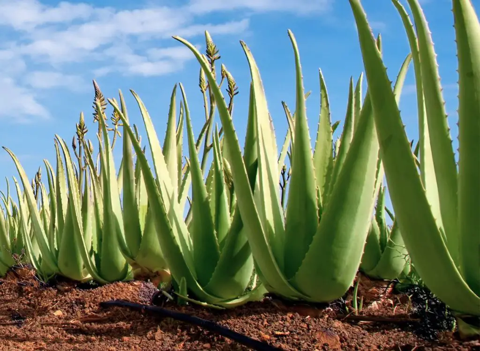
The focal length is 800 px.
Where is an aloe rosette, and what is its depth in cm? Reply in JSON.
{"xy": [308, 219], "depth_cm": 179.2}
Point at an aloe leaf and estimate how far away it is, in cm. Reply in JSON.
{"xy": [243, 182], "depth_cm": 173.1}
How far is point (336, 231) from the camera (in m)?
1.685
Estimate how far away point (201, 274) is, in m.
2.051
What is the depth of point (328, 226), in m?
1.683
